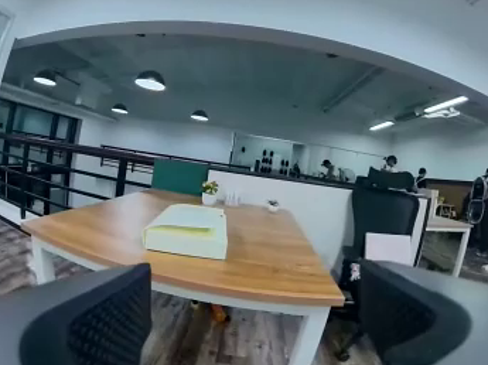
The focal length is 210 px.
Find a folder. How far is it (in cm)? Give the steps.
Pixel: (187, 231)
Edge pixels: (148, 224), (227, 234)
Size in the image = sqrt((227 - 148)**2 + (234 - 224)**2) = 80 px
Physical size ~ 23.4 cm
Distance = focal length * physical size / size in the image = 210 * 23.4 / 80 = 61.4 cm
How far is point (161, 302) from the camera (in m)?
1.274
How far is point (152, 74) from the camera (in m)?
3.112
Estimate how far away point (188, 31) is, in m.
1.669
